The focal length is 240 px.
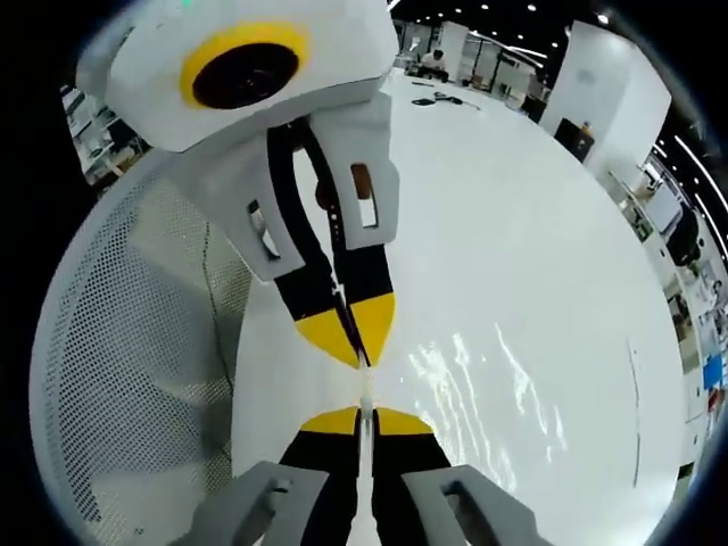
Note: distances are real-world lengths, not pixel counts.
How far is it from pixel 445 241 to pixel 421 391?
0.173 metres

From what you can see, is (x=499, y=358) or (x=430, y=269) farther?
(x=430, y=269)

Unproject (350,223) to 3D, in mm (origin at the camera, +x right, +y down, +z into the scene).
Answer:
(-5, -26, 87)

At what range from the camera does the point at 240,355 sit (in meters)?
0.186

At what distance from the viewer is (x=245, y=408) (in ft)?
0.537

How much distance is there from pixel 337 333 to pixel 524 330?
0.717 feet

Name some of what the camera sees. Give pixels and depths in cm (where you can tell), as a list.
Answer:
- bag (489,381): 19.0 cm
- chair (138,341)

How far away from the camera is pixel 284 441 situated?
0.508 feet

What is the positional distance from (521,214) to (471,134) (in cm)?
32.5

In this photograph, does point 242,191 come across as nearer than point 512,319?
Yes

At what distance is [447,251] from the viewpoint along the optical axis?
260 millimetres

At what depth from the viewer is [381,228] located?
0.090 m

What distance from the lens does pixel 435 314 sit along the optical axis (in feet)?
0.723

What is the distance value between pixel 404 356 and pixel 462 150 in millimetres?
447

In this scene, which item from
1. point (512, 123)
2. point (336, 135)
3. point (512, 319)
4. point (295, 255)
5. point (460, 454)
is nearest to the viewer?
point (336, 135)

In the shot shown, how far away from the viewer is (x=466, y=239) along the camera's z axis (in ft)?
0.900

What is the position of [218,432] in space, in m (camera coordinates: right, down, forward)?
(-0.130, 0.125, 0.159)

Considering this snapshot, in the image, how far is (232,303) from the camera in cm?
21.9
